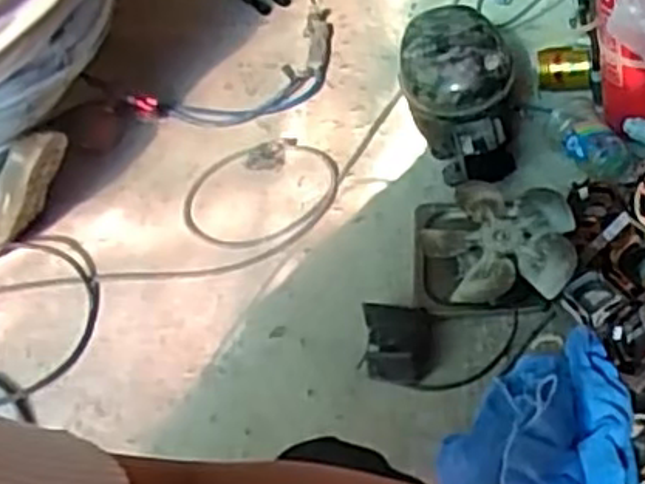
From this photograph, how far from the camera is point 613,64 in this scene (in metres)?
1.10

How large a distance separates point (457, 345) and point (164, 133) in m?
0.58

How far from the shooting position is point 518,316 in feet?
3.42

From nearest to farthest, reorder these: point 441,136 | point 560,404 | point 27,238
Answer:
point 560,404 < point 441,136 < point 27,238

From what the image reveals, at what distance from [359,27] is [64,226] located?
532 mm

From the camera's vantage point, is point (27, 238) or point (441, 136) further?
point (27, 238)

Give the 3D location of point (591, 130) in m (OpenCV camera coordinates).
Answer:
(0.346, -0.142, 1.130)

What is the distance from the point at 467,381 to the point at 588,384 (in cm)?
16.3

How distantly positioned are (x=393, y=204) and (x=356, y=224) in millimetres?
54

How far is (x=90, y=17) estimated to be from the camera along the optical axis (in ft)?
3.79

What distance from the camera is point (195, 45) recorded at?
156.4cm

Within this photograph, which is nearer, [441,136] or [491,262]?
[491,262]

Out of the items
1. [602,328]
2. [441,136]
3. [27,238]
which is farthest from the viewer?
[27,238]

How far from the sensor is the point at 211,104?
1417 millimetres

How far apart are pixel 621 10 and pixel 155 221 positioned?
0.79 metres

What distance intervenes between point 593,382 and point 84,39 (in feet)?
2.40

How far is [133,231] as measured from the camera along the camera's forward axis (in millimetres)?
1284

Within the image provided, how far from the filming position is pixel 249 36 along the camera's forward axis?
4.933ft

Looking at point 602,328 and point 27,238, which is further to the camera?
point 27,238

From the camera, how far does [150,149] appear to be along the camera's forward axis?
1.39 metres

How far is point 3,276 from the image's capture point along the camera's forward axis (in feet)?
4.16

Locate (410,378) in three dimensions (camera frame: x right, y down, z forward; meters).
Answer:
(0.100, 0.148, 1.018)

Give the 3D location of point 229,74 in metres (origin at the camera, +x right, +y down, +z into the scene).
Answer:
(-0.135, -0.256, 1.426)
